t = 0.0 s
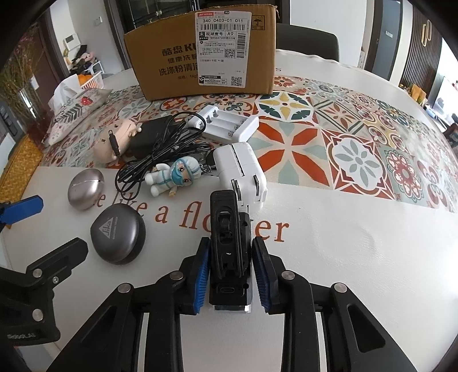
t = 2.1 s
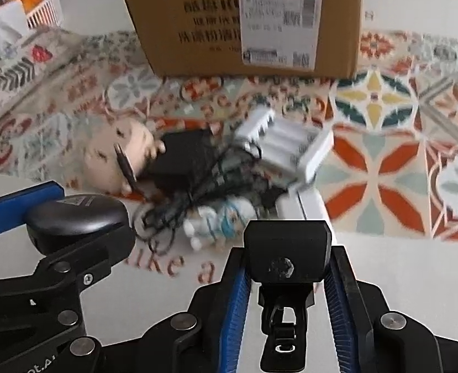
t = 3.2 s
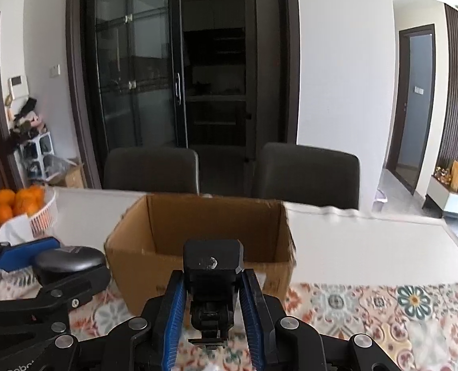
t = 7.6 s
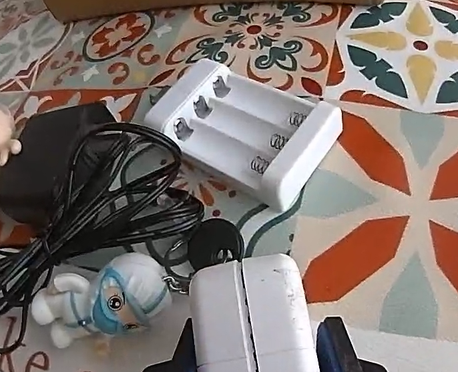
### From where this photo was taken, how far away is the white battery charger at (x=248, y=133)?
around 17.2 centimetres

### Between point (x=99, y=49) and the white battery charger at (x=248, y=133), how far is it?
around 13.7 centimetres

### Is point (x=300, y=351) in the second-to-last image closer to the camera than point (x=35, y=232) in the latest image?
yep

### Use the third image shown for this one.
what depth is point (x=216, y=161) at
around 298.7 centimetres

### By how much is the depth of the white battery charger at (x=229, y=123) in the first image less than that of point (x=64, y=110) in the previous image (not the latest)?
134.9 centimetres

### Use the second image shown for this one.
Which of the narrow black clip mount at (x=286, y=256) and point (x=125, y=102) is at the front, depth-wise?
the narrow black clip mount at (x=286, y=256)

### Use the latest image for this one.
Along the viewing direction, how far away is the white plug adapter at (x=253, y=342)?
around 9.1 centimetres

